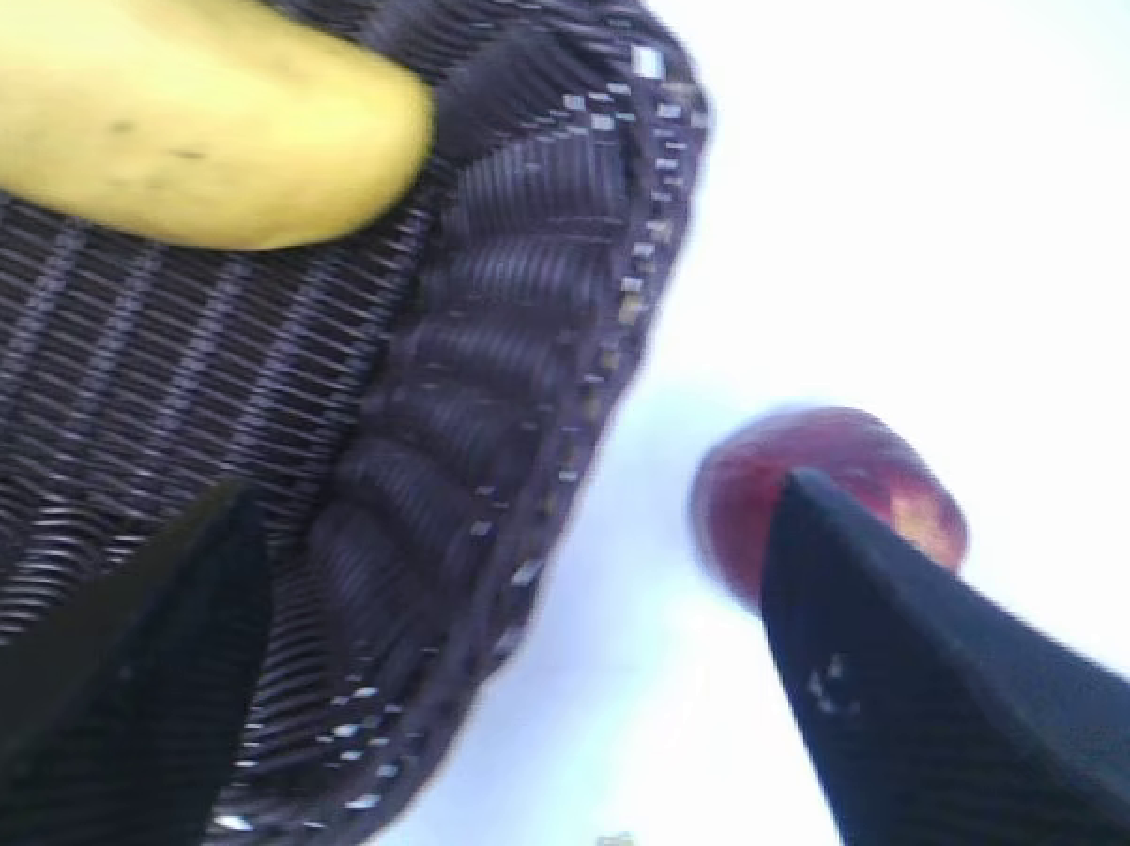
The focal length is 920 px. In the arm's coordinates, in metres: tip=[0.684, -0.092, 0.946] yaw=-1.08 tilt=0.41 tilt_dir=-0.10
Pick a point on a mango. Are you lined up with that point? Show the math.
Mango: at (166, 115)
Where the gripper would land: (406, 420)
Offset right in the image ≈ -0.050 m
Offset up in the image ≈ 0.069 m
Image right, in the arm's axes = (cos(yaw), sin(yaw)) = (cos(-1.08), sin(-1.08)) = (0.471, -0.882)
Image up, in the arm's axes = (-sin(yaw), cos(yaw)) = (0.882, 0.471)
Move = offset right × image right + offset up × image up = -0.050 × (0.471, -0.882) + 0.069 × (0.882, 0.471) = (0.037, 0.077) m
New position = tip + move = (0.684, -0.092) + (0.037, 0.077) = (0.721, -0.015) m
Length of the move = √(0.037² + 0.077²) = 0.085 m
Lined up (within 0.02 m)? 0.085 ≥ 0.02, so no
